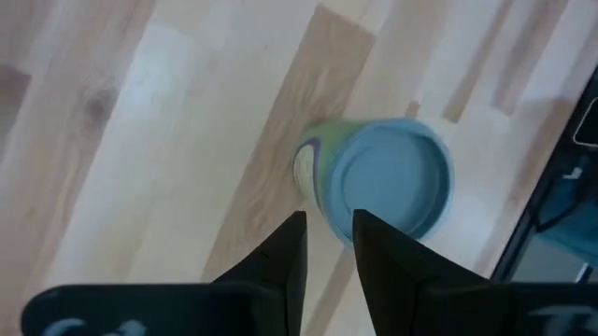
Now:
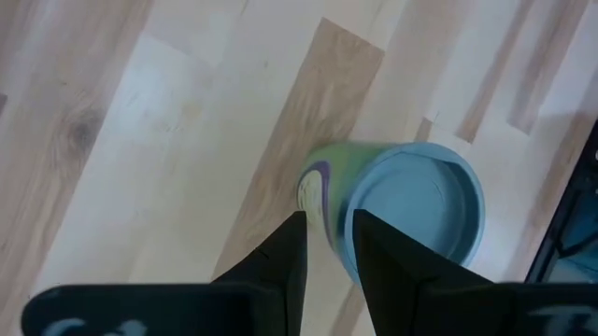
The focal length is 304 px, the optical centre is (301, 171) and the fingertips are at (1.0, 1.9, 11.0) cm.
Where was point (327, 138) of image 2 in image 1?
[322, 116]
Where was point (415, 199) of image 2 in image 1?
[395, 169]
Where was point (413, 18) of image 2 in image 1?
[404, 5]
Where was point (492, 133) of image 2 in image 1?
[476, 114]
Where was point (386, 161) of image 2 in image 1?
[366, 134]
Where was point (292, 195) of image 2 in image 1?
[289, 167]
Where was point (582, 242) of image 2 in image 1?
[557, 216]
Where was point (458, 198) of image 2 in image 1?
[432, 171]
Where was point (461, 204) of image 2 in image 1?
[435, 178]
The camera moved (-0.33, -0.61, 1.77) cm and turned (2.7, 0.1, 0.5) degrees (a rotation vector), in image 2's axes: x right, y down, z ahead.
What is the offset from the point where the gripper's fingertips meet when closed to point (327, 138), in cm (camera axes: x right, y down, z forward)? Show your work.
In image 1: (322, 116)
Lens distortion: small
Without the rotation = (322, 116) rotated by (-2.7, -0.1, -0.5) degrees = (321, 131)
Disparity in y = 131 − 138 = -7 px, too small to triangulate
Estimated depth ≈ 19.3 cm
Right of the camera = (x − centre x) × depth / focal length = (327 − 301) × 19.3 / 304 = 1.7 cm
Down from the camera = (y − centre y) × depth / focal length = (138 − 171) × 19.3 / 304 = -2.1 cm
Offset = (right, down, depth) − fingertips = (1.7, -2.1, 19.3) − (1.0, 1.9, 11.0) = (0.7, -4.0, 8.3) cm
Would the fingertips close on that exact spot? no
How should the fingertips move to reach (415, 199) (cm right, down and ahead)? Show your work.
In image 1: (395, 169)
Lens distortion: small
Without the rotation = (395, 169) rotated by (-2.7, -0.1, -0.5) degrees = (395, 183)
Disparity in x = 395 − 415 = -20 px
Pixels from centre = 395 − 301 = 94 px
Depth = (focal length × move right − pixels from centre × move ahead) / disparity = (304 × (-0.33) − 94 × 1.77) / (-20) = (-100.32 − 166.38) / (-20) = -266.7 / (-20) = 13.3 cm
Right of the camera = (x − centre x) × depth / focal length = (415 − 301) × 13.3 / 304 = 5.0 cm
Down from the camera = (y − centre y) × depth / focal length = (199 − 171) × 13.3 / 304 = 1.2 cm
Offset = (right, down, depth) − fingertips = (5.0, 1.2, 13.3) − (1.0, 1.9, 11.0) = (4.0, -0.7, 2.3) cm
Would the fingertips close on that exact spot? no
